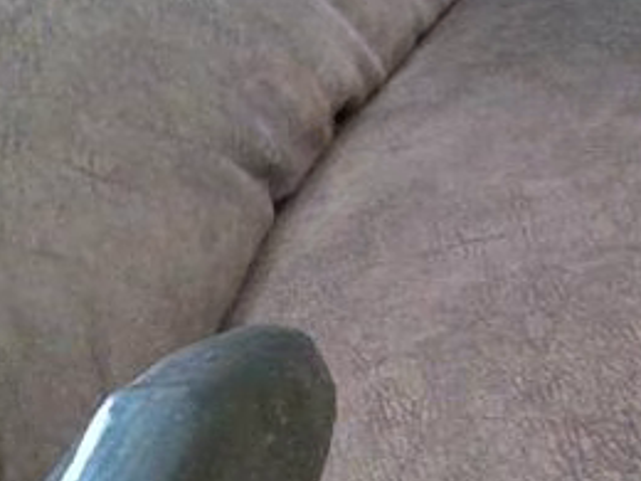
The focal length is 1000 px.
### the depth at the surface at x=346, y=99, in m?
0.372m

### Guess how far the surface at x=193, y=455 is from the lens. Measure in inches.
2.6in

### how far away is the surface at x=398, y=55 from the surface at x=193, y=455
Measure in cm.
36.0cm

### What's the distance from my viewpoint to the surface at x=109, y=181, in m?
0.258m

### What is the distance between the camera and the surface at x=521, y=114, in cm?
35.0cm

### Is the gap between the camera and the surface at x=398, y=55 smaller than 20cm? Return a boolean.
false

